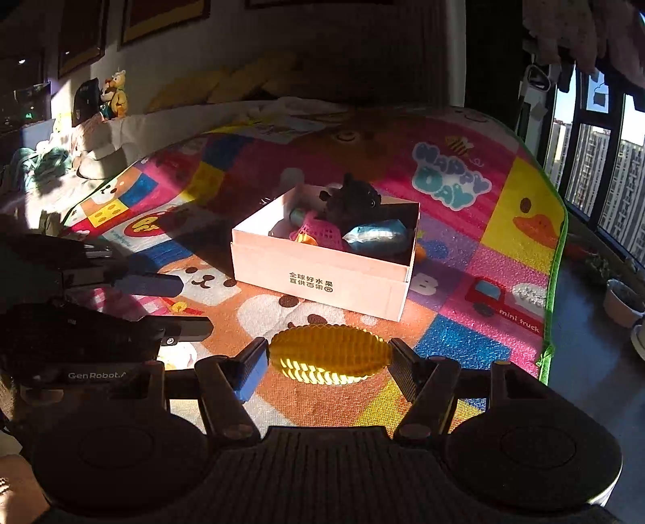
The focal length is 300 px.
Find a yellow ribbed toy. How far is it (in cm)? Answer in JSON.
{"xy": [317, 353], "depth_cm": 12.3}
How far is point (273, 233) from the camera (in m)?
0.415
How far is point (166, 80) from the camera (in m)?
1.192
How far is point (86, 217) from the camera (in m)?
0.560
